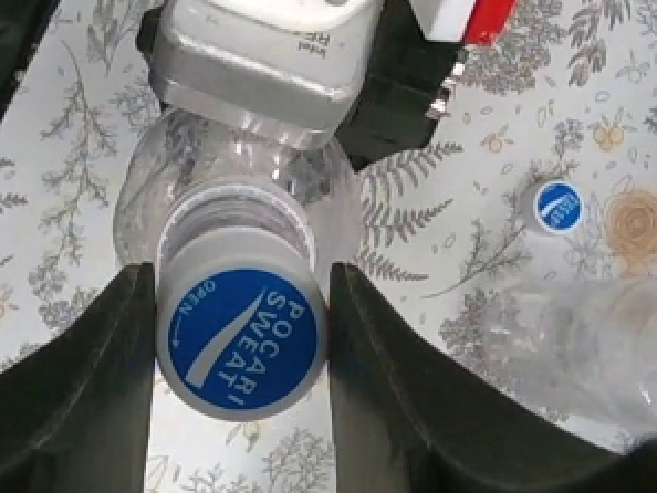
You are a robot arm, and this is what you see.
Question: Depth reading at the point at (9, 224) in mm? Reply in plain English.
Answer: 420 mm from the camera.

Question: Depth of the point at (270, 29) from the viewer in mm? Reply in plain English.
Answer: That's 167 mm.

Question: From the camera, how far is the point at (538, 1) in mm? Reply in plain English.
Answer: 488 mm or so.

Question: Please estimate how far the point at (436, 142) lies from the point at (591, 297). [mm] Reply in plain English.
Answer: 131 mm or so.

Question: How far is the point at (270, 29) away from the point at (204, 308) in mm? Reply in plain English.
Answer: Looks like 61 mm.

Question: Tell me the distance between the camera and the point at (558, 441). [mm] Reply in plain English.
Answer: I'd say 80 mm.

Question: If you measured straight from the point at (9, 224) to the point at (538, 1) with a ruler, what would you get in mm? Reply in plain English.
Answer: Somewhere around 311 mm.

